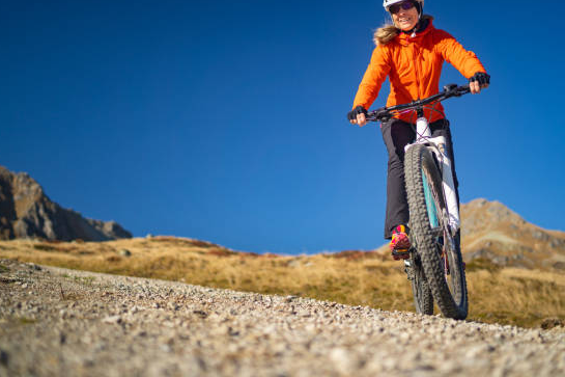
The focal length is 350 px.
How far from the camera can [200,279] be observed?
1512 cm

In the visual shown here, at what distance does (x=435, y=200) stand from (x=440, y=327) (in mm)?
2086

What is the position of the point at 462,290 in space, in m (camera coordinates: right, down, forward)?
(2.40, 1.35, 4.61)

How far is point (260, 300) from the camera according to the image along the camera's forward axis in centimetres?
494

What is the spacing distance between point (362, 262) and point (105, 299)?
1722cm

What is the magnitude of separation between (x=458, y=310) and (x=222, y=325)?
10.1 ft

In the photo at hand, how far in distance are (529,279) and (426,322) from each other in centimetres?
1428

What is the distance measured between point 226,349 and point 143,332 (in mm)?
672

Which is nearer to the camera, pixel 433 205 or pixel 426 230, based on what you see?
pixel 426 230

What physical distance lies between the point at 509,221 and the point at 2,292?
36.0 metres

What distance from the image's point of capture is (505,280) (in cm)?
1342

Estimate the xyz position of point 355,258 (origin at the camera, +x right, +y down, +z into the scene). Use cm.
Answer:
(523, 498, 2506)

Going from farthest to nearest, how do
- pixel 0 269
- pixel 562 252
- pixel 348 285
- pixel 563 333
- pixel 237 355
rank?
pixel 562 252 → pixel 348 285 → pixel 0 269 → pixel 563 333 → pixel 237 355

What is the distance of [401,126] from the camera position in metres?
5.20

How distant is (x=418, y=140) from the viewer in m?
4.96

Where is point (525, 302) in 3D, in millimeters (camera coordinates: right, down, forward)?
(7566, 3553, 10741)

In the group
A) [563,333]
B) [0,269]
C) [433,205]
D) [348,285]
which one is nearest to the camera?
[563,333]

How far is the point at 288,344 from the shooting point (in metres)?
2.17

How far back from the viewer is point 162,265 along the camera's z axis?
19.2m

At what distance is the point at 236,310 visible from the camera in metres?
3.70

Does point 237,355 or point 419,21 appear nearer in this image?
point 237,355

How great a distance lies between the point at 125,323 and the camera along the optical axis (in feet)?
8.63

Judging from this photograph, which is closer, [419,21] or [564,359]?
[564,359]
